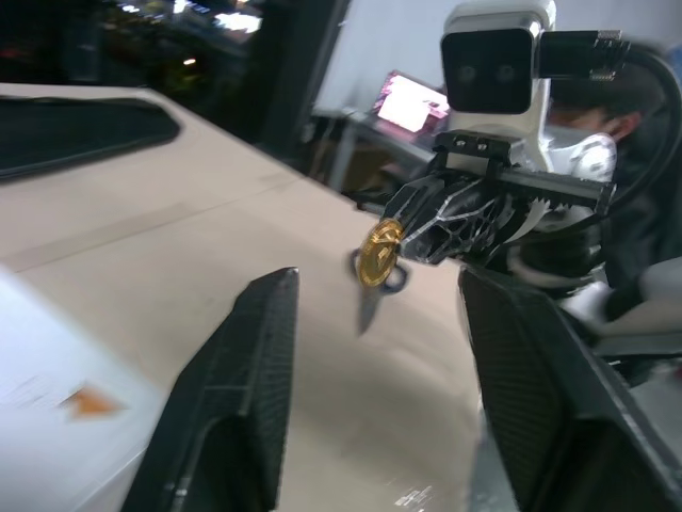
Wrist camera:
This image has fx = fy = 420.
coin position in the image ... (378, 253)
